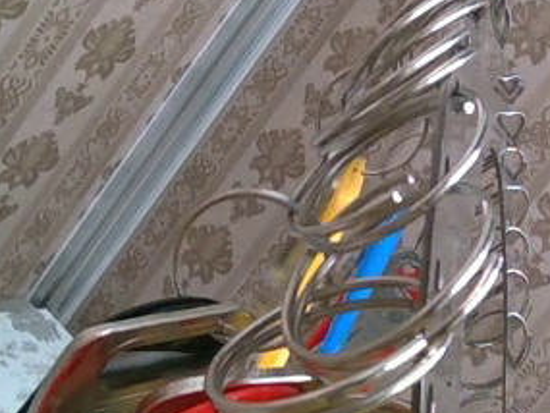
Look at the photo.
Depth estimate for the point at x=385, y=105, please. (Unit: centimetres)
8.9 centimeters
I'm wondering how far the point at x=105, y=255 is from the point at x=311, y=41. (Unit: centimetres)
34.5 centimeters
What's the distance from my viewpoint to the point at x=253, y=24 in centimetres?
83.2 centimeters
